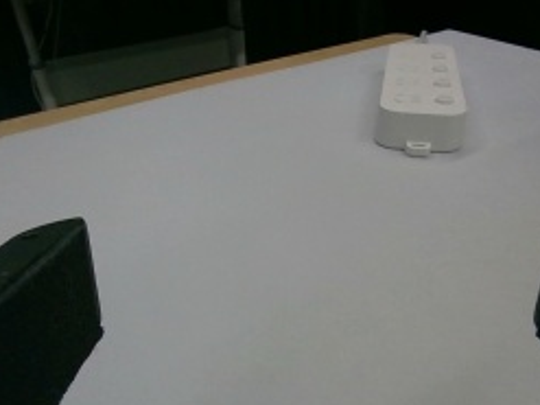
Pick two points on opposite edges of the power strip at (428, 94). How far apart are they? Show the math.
True span ≈ 6.8 cm
Endpoints: (381, 91), (464, 97)
Apparent span = √((464 − 381)² + (97 − 91)²) = 83 px
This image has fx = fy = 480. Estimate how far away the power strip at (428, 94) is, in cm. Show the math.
Depth = focal length × true span ÷ apparent span = 480 × 6.8 ÷ 83 = 39.3 cm
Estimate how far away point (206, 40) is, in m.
1.625
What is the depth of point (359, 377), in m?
0.212
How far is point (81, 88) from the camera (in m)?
1.635
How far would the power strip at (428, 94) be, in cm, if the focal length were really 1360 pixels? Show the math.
Depth = focal length × true span ÷ apparent span = 1360 × 6.8 ÷ 83 = 111.4 cm
